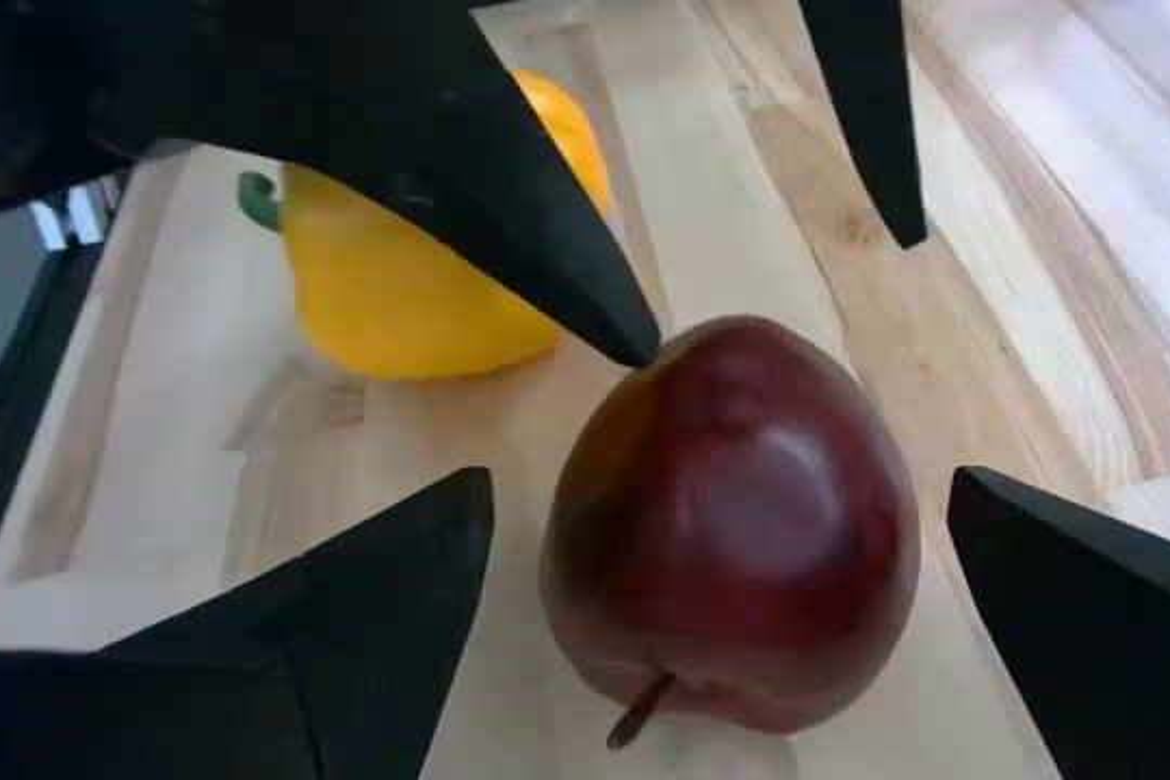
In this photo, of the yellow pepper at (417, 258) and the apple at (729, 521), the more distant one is the yellow pepper.
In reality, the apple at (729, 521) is 6.1 cm wide.
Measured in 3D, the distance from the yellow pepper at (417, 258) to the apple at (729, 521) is 9.3 cm.
